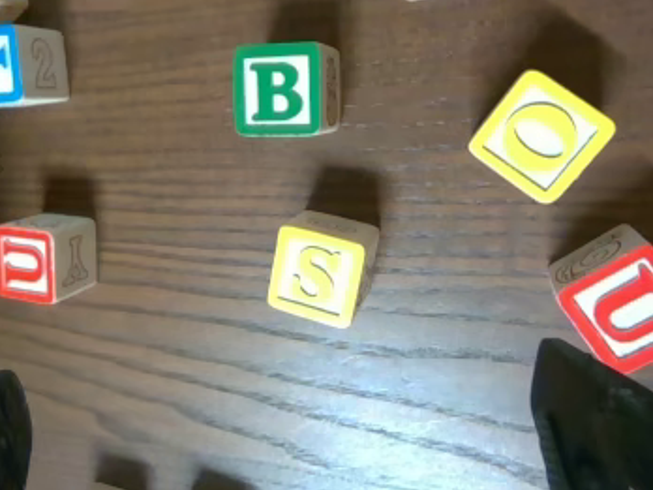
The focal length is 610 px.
Input: Estimate depth: the red-faced block seen at [635, 314]. Answer in inches. No need to be exact. Tell me briefly.
Output: Looks like 7 in.
Input: Does a 0.7 in opening suffice to grasp the yellow block seen at [318, 271] across its width? (yes/no)
Output: No.
